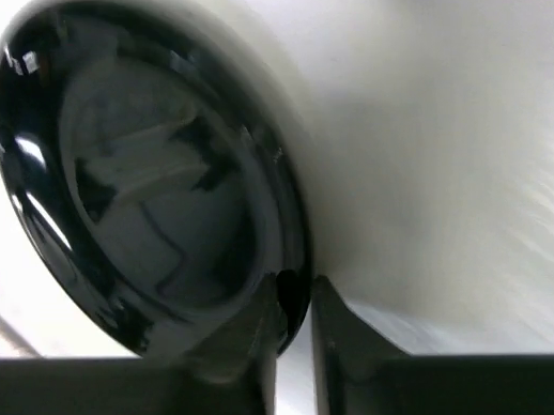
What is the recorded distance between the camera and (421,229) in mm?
122

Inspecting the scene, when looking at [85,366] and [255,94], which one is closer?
[85,366]

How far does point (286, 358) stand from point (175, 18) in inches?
5.28

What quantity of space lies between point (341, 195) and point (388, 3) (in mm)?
55

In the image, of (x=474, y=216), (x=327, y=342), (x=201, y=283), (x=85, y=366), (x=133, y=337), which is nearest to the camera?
(x=85, y=366)

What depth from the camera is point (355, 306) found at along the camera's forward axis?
0.15 m

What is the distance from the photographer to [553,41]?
0.09m

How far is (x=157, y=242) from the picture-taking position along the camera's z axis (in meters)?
0.17

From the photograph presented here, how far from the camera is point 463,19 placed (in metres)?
0.10

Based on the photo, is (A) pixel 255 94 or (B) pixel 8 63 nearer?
(A) pixel 255 94

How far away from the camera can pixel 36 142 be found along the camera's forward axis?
0.18m

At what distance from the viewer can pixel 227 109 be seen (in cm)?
13.4

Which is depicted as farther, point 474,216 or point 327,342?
point 474,216

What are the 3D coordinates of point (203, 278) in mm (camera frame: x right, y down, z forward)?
(-28, 27, 163)

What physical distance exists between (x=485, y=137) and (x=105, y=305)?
6.56 inches

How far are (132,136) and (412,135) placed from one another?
9.9 centimetres

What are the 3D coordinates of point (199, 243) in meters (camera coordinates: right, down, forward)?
(-0.029, 0.013, 0.158)

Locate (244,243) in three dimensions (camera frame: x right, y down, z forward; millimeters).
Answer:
(-11, 13, 149)

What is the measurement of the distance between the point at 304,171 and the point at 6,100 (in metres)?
0.13

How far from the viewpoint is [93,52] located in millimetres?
150

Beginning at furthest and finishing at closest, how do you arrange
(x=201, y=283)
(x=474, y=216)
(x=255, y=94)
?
(x=201, y=283)
(x=255, y=94)
(x=474, y=216)

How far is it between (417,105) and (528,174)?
3.3 centimetres

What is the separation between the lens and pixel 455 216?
115 mm
